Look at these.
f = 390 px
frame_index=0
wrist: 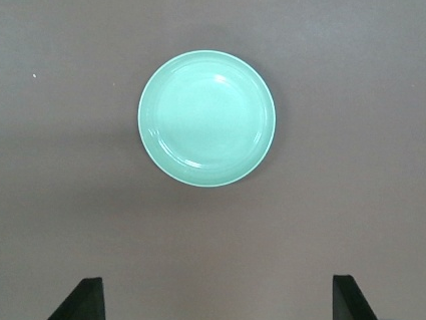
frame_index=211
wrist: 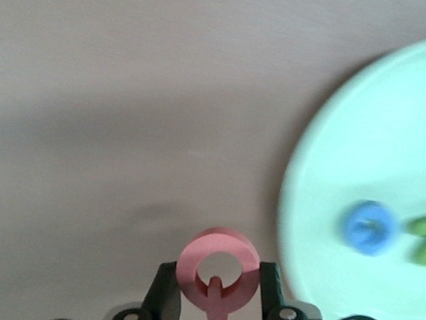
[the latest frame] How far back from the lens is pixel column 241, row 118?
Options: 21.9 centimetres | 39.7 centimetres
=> 21.9 centimetres
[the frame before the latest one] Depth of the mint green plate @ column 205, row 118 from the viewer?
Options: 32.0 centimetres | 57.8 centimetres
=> 57.8 centimetres
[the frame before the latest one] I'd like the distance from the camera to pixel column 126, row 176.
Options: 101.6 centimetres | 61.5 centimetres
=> 61.5 centimetres
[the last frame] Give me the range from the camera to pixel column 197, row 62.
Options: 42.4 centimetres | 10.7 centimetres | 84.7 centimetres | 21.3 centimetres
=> 21.3 centimetres
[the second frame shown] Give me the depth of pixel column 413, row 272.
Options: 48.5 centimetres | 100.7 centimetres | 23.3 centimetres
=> 23.3 centimetres
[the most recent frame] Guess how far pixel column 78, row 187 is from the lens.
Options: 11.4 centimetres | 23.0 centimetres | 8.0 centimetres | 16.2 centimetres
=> 23.0 centimetres
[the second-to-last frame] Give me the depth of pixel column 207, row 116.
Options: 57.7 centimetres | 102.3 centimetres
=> 57.7 centimetres
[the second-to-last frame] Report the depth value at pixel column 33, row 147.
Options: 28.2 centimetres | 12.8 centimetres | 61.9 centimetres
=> 61.9 centimetres
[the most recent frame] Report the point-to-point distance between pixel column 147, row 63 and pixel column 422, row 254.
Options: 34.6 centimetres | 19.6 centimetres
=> 19.6 centimetres
